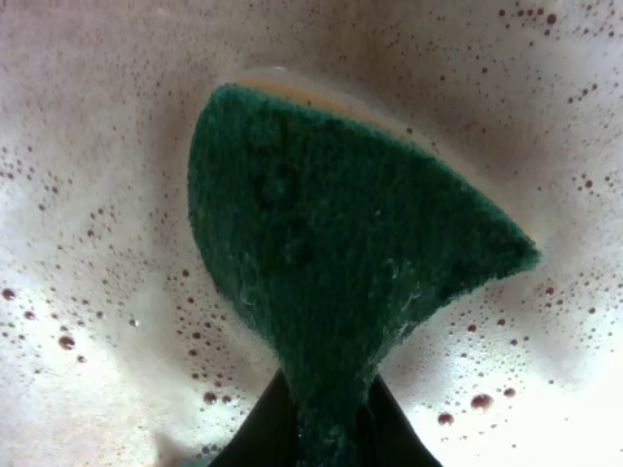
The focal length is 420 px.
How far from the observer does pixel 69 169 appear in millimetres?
83

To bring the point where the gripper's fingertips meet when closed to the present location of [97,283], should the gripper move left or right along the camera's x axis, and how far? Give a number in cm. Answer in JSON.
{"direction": "left", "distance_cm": 4.8}

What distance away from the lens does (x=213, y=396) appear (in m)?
0.10

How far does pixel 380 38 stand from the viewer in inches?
2.96

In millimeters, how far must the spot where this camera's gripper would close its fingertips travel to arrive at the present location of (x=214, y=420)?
27

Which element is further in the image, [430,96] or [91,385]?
[91,385]

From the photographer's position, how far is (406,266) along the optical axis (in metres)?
0.07

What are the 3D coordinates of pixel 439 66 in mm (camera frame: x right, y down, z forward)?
(23, -31, 76)

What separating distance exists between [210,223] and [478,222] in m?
0.05

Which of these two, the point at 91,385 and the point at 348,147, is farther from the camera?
the point at 91,385

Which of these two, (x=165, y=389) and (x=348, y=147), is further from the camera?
(x=165, y=389)

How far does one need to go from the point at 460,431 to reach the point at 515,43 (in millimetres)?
85

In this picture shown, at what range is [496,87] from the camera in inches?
3.01

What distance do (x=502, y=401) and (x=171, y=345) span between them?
0.08 metres

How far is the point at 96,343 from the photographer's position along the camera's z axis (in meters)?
0.10

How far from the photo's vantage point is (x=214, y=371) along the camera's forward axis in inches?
3.71

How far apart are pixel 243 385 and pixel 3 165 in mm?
67

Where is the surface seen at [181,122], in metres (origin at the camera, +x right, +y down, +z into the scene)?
(-0.024, -0.021, 0.080)

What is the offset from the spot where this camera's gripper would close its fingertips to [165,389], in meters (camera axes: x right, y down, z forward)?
(-0.036, 0.001, 0.001)

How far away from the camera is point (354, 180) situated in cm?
7.1

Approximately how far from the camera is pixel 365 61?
0.250 ft

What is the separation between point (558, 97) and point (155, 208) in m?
0.08

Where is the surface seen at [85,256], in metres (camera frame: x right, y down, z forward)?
(-0.047, 0.005, 0.090)
